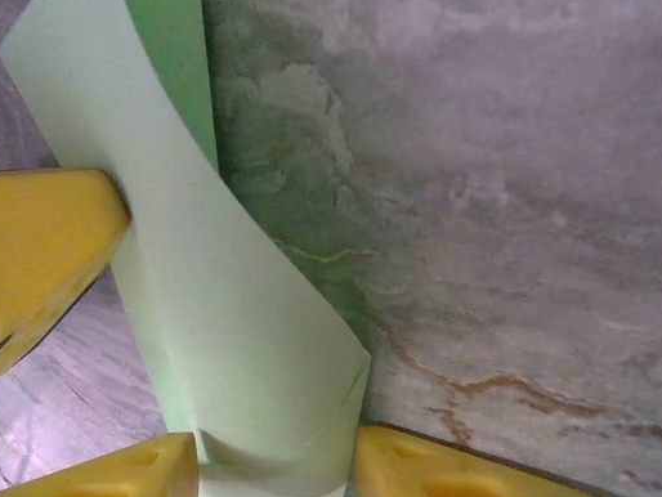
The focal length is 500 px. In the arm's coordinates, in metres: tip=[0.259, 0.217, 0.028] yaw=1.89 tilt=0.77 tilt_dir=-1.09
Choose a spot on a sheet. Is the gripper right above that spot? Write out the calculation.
Sheet: pixel (231, 340)
Going straight down, the gripper lands at: (296, 435)
Offset right in the picture ≈ -0.016 m
Offset up in the picture ≈ 0.014 m
Picture right, in the arm's axes = (cos(yaw), sin(yaw)) = (cos(1.89), sin(1.89)) = (-0.314, 0.949)
Picture up, in the arm's axes = (-sin(yaw), cos(yaw)) = (-0.949, -0.314)
Move = offset right · picture right + offset up · picture up = -0.016 · (-0.314, 0.949) + 0.014 · (-0.949, -0.314) = (-0.008, -0.020) m
New position = tip + move = (0.259, 0.217) + (-0.008, -0.020) = (0.251, 0.197) m
Distance to move = √((-0.008)² + (-0.020)²) = 0.022 m
Lined up (within 0.02 m)? 0.022 ≥ 0.02, so no
